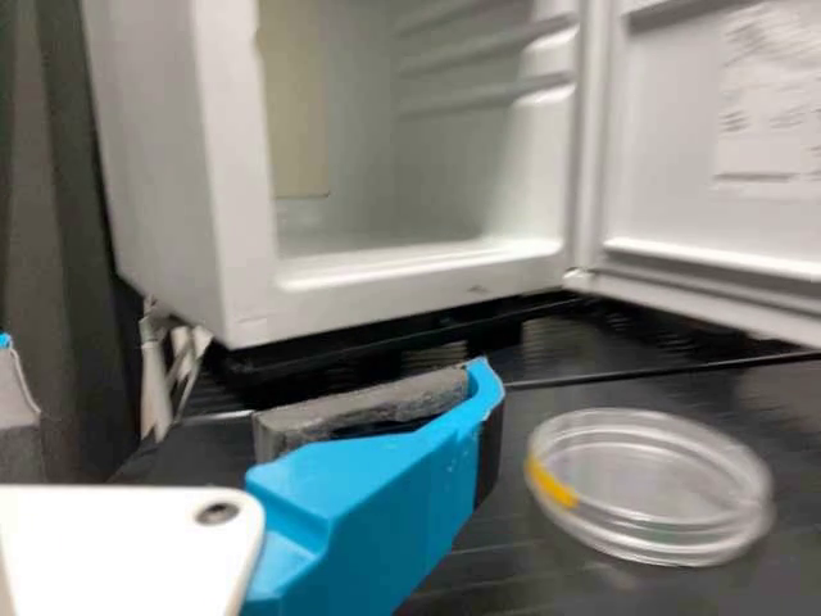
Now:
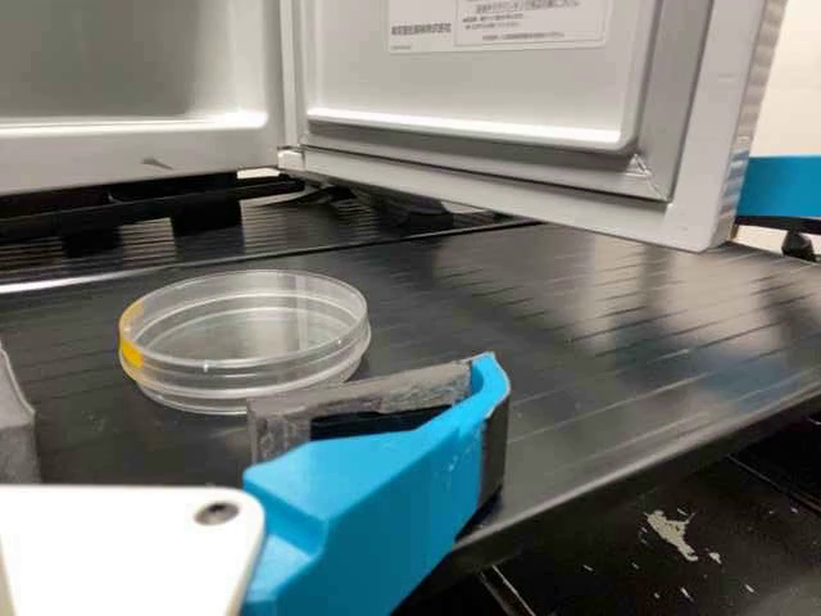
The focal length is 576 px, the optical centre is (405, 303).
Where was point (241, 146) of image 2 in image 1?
[539, 271]
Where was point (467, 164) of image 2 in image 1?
[808, 306]
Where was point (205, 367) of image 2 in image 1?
[638, 513]
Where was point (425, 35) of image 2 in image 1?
[757, 183]
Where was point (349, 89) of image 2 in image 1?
[657, 224]
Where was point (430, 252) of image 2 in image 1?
[749, 384]
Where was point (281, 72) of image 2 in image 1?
[577, 206]
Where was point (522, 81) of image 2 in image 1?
out of view
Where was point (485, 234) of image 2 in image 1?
[798, 364]
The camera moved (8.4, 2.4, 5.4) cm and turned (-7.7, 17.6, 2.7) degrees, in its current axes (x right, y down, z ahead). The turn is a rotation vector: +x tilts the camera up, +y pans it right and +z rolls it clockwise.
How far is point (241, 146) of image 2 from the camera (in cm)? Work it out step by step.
In image 1: (539, 271)
Lens distortion: small
Corrected for the turn = (539, 271) rotated by (7.7, -17.6, -2.7) degrees = (357, 191)
Disparity in x = 357 - 241 = 116 px
Pixels from centre = 357 - 405 = -48 px
Depth = (focal length * move right - pixels from centre * move ahead) / disparity = (576 * 8.4 - (-48) * 5.4) / 116 = (4838.4 - (-259.2)) / 116 = 5097.6 / 116 = 43.9 cm
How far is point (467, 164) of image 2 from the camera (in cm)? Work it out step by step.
In image 1: (808, 306)
Lens distortion: small
Corrected for the turn = (808, 306) rotated by (7.7, -17.6, -2.7) degrees = (586, 220)
Disparity in x = 586 - 467 = 119 px
Pixels from centre = 586 - 405 = 181 px
Depth = (focal length * move right - pixels from centre * move ahead) / disparity = (576 * 8.4 - 181 * 5.4) / 119 = (4838.4 - 977.4) / 119 = 3861 / 119 = 32.4 cm
